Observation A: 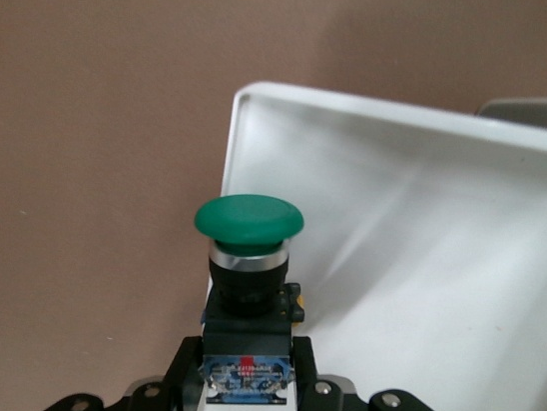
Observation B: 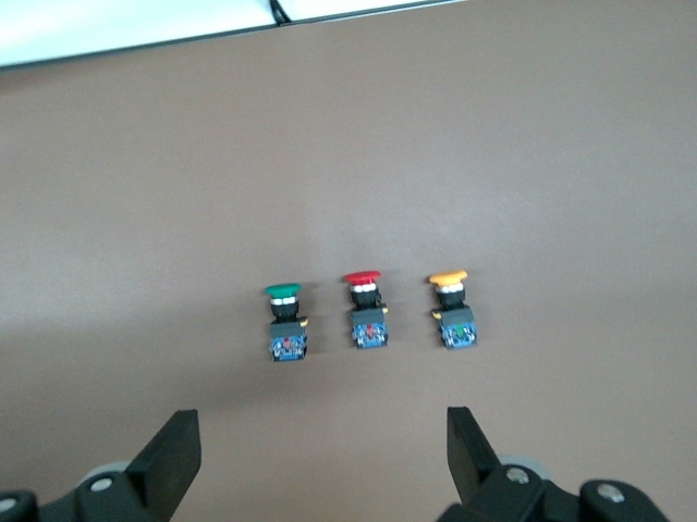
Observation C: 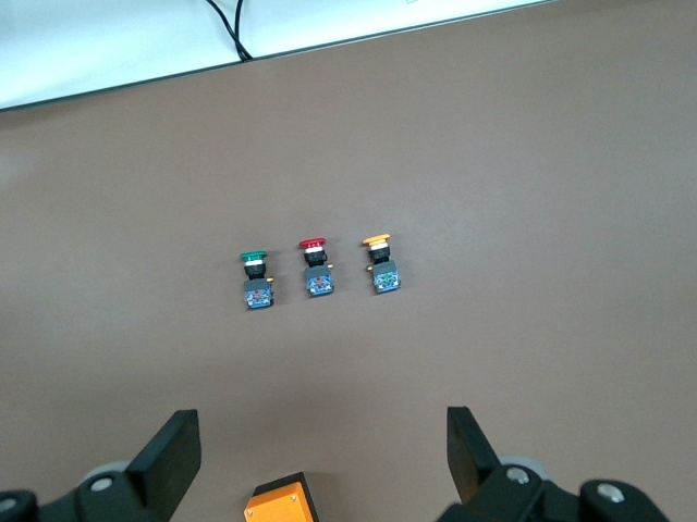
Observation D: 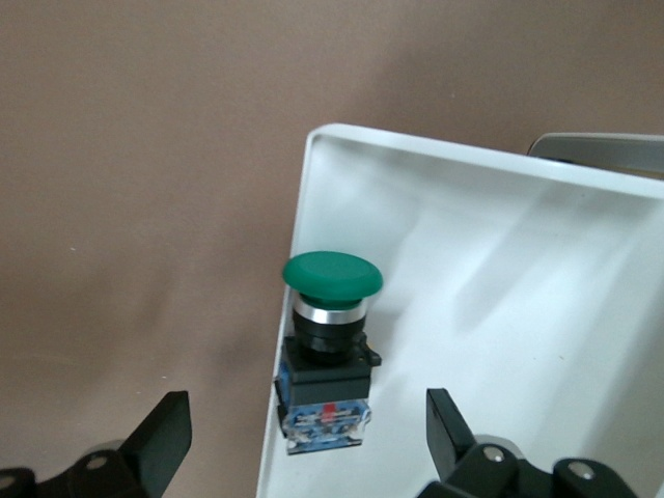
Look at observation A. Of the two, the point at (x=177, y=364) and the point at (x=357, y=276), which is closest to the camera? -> the point at (x=177, y=364)
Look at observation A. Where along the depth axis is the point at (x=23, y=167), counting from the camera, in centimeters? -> ~24.8cm
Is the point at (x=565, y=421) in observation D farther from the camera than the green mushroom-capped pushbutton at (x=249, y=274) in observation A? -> yes
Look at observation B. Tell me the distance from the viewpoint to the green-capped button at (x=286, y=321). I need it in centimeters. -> ~43.8cm
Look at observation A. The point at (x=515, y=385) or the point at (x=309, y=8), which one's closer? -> the point at (x=309, y=8)
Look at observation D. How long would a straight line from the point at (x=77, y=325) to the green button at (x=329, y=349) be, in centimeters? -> ~19.8cm
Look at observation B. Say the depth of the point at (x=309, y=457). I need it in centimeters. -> ~46.1cm
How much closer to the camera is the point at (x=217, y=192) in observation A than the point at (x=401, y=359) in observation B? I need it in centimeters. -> 21.0cm
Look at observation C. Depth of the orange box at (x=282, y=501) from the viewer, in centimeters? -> ~52.9cm
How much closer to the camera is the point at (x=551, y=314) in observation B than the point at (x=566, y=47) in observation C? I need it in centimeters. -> 15.5cm
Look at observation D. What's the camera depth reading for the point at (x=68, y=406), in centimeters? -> ~30.0cm
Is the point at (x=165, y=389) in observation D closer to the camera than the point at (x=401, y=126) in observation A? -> no
